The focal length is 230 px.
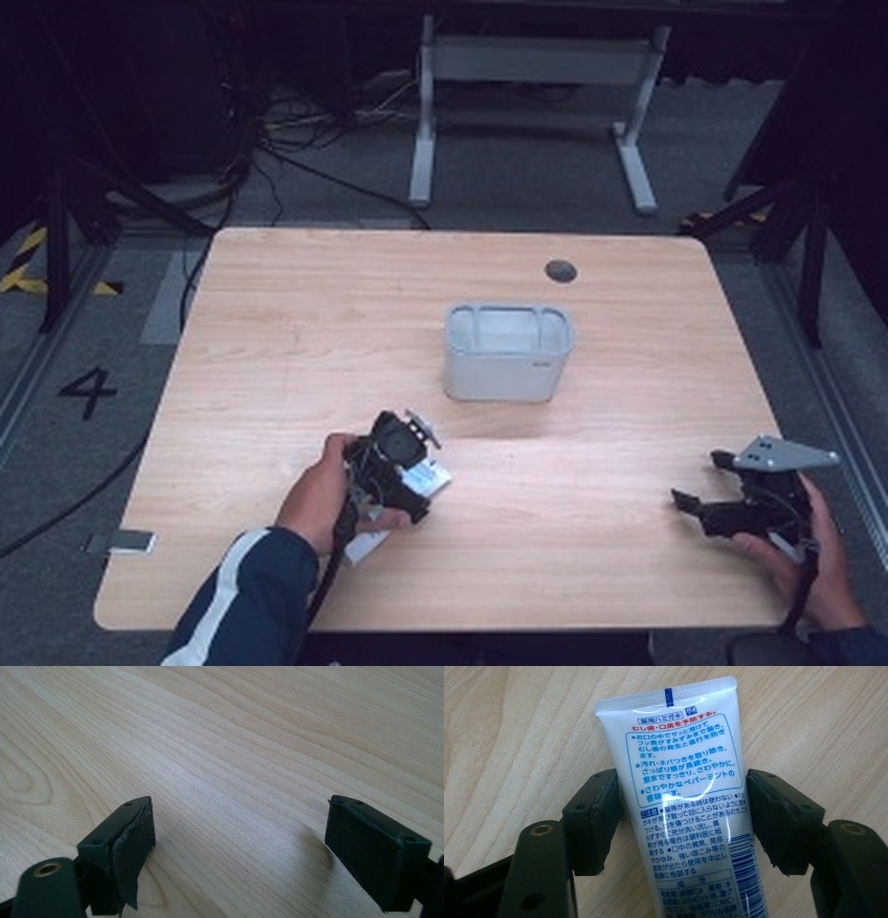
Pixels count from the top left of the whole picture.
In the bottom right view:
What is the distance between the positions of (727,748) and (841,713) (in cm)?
6.5

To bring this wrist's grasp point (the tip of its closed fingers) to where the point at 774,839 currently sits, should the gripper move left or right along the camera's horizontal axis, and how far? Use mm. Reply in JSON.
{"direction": "right", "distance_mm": 26}

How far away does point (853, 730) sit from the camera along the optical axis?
0.348ft

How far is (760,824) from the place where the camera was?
81 millimetres

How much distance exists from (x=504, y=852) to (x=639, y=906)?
0.069 metres

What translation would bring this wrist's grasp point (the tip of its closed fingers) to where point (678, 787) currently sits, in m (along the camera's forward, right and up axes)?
(-0.033, -0.006, 0.004)

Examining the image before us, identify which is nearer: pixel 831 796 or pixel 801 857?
pixel 801 857

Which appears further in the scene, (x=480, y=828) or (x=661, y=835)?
(x=480, y=828)

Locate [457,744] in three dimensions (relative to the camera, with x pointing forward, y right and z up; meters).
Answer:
(0.107, -0.099, 0.023)

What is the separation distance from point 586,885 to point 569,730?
73 mm

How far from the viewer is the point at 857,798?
0.348ft

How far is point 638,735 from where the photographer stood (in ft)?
0.300

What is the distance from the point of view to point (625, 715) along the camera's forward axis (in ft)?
0.316

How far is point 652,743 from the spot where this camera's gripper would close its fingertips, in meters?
0.033

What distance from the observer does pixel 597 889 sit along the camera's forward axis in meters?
0.106

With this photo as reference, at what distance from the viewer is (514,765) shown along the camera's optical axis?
0.349ft

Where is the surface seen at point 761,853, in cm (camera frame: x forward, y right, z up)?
(10.5, 4.4, -2.8)

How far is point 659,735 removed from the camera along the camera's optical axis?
93mm

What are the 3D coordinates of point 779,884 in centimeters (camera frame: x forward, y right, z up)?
(10.7, 5.4, -4.3)

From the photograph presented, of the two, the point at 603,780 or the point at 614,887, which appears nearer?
the point at 603,780

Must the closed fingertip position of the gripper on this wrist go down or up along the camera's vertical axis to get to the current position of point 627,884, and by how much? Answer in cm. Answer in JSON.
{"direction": "down", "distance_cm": 4.1}

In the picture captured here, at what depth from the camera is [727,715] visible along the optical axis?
0.304ft

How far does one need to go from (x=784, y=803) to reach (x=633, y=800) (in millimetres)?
50

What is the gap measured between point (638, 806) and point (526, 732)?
0.070 meters

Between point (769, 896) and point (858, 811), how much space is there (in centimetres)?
5.8
